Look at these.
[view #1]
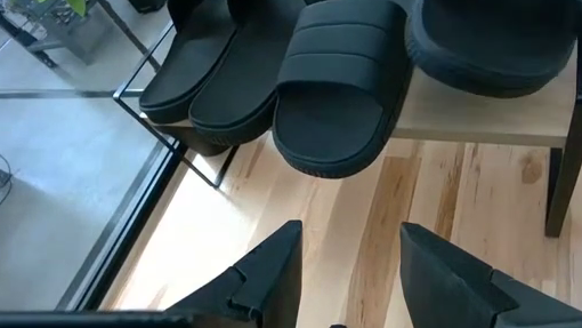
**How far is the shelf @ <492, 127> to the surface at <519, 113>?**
1.9 cm

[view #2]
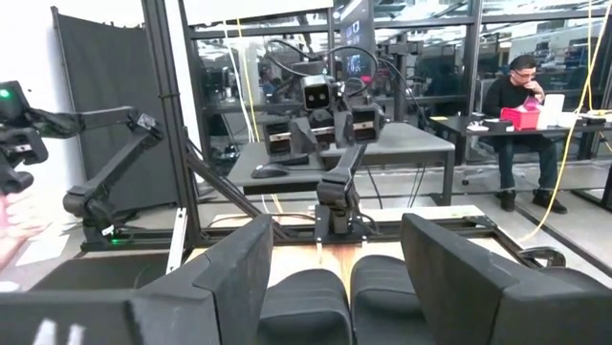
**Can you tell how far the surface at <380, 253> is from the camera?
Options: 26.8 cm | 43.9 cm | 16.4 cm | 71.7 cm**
71.7 cm

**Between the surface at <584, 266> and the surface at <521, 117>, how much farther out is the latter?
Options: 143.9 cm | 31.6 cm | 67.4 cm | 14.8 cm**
31.6 cm

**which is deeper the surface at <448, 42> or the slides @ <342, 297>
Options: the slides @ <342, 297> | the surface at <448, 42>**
the surface at <448, 42>

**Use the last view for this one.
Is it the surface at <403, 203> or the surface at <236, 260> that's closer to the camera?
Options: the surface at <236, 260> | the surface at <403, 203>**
the surface at <236, 260>

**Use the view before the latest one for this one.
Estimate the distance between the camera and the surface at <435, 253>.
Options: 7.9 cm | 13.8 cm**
7.9 cm

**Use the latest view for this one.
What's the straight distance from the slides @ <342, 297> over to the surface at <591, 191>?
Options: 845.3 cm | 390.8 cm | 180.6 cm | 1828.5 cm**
390.8 cm

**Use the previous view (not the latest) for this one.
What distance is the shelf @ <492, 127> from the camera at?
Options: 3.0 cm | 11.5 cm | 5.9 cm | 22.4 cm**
22.4 cm

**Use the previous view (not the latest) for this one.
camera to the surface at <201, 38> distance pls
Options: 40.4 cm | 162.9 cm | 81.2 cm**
40.4 cm

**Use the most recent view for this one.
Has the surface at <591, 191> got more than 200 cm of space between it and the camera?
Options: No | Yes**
Yes

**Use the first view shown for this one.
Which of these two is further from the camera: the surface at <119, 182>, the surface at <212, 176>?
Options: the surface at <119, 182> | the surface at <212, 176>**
the surface at <119, 182>

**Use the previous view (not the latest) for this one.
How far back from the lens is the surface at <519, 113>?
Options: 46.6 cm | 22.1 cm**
22.1 cm

